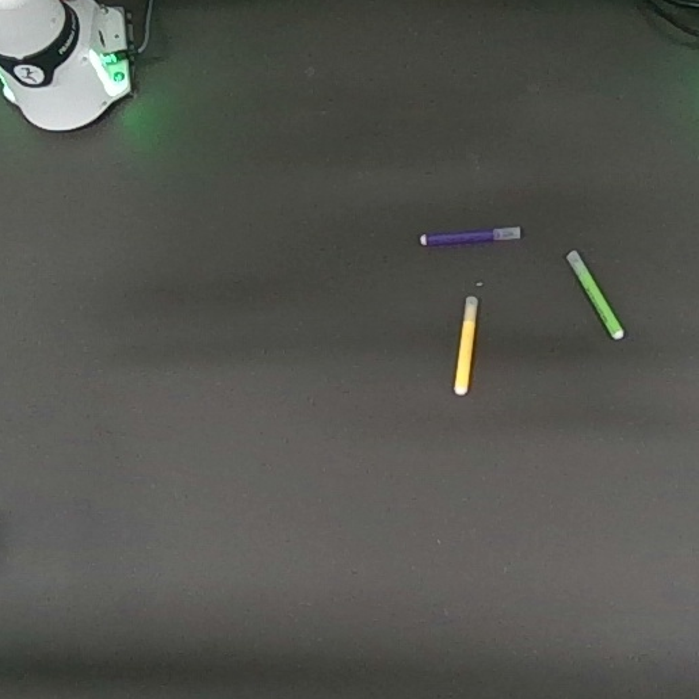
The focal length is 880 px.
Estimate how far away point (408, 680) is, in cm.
98.9
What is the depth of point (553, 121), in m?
1.237
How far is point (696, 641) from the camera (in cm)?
99.1
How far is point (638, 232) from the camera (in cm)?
117.0
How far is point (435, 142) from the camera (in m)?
1.223
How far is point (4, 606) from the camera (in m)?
1.029
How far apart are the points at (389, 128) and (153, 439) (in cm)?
53.5
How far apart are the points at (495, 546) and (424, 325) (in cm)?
29.6
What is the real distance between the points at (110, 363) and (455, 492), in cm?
47.3
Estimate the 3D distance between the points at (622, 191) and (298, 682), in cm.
75.1
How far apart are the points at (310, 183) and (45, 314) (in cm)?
39.5
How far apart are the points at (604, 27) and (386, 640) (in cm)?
91.4
